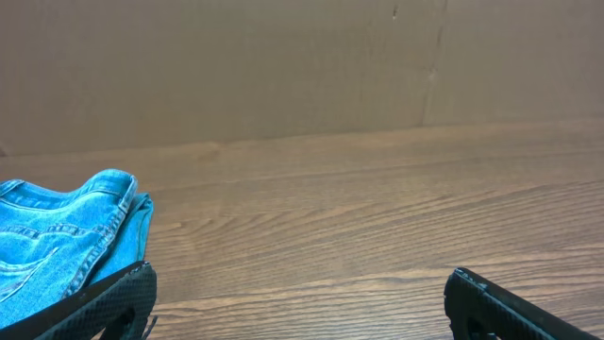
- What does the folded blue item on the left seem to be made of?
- Denim fabric
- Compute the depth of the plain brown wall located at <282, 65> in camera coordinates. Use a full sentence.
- In camera coordinates, the plain brown wall located at <282, 65> has a depth of 0.552m.
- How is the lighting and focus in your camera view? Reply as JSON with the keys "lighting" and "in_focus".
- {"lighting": "even", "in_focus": true}
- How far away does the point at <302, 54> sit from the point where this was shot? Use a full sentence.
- Seen from the camera, the point at <302, 54> lies at a depth of 0.548m.
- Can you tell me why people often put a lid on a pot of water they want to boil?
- A lid traps heat and steam, so the water boils faster.
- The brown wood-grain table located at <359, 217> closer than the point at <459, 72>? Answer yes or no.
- yes
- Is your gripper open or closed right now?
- My gripper is open, with its two black fingers wide apart.
